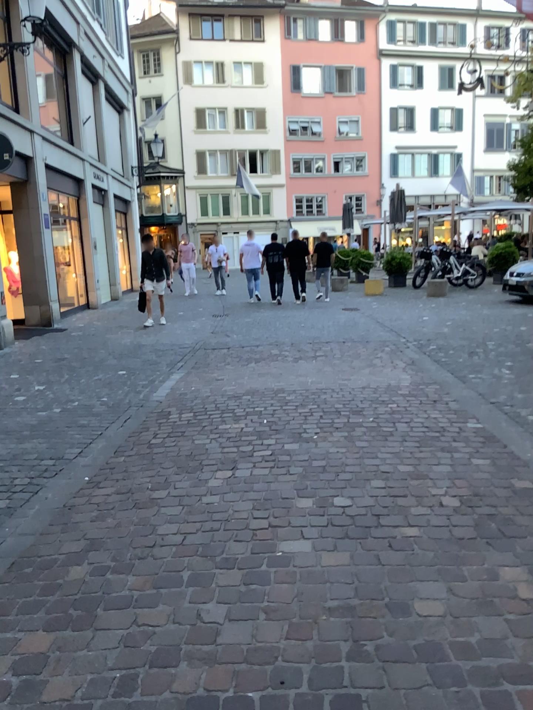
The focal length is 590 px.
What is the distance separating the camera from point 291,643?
190 cm

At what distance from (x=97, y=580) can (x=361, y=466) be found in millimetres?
1669

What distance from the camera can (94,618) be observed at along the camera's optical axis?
2104mm

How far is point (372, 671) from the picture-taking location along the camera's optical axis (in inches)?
69.1

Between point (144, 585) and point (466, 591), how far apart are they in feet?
3.98

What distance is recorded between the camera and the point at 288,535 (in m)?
2.63

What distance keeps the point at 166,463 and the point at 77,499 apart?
642 mm

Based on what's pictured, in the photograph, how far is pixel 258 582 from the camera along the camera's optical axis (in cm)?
226

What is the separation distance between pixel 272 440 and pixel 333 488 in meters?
0.96

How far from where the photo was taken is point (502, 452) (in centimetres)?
362

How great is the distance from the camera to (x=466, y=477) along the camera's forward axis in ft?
10.6

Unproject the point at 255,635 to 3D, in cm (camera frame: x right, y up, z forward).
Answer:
(-3, -96, 195)

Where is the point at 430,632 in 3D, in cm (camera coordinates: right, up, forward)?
(54, -93, 191)

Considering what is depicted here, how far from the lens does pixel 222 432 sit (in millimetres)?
4309

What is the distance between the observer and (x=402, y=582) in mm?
2203

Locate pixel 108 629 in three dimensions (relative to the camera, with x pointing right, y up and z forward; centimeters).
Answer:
(-54, -98, 204)
